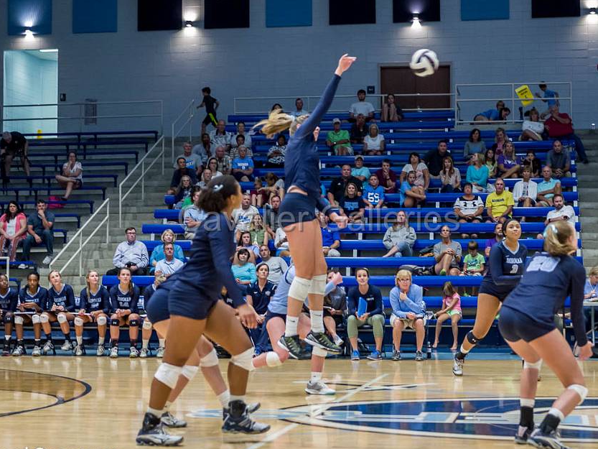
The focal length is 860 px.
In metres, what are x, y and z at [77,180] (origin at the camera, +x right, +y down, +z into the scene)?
(-4.83, -0.96, 18.93)

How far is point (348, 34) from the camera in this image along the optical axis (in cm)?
2220

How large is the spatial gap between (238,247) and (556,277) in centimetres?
953

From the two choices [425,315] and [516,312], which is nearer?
[516,312]

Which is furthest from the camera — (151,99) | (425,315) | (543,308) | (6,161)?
(151,99)

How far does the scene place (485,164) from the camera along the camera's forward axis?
56.4ft

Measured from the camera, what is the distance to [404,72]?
22.0m

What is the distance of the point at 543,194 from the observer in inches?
639

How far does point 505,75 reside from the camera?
21333mm

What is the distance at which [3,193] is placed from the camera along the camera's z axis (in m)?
19.2

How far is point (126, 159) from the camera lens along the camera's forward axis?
20.7 m

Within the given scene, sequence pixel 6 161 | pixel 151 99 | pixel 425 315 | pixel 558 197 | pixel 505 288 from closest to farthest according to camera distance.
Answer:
pixel 505 288 → pixel 425 315 → pixel 558 197 → pixel 6 161 → pixel 151 99

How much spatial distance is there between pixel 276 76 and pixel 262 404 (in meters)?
15.8

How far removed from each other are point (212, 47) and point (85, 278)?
9061 mm

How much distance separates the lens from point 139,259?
15.3m

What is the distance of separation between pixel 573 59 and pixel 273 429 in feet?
57.1

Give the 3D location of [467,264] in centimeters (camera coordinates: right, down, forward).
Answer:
(280, 67, 1424)

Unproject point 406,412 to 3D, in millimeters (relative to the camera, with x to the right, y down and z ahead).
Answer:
(876, 1524, 6997)

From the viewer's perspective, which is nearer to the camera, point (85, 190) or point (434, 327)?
point (434, 327)

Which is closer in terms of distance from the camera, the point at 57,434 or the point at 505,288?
the point at 57,434

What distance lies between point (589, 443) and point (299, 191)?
9.76 feet

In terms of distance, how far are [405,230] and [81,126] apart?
37.3ft

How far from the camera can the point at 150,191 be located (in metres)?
19.4
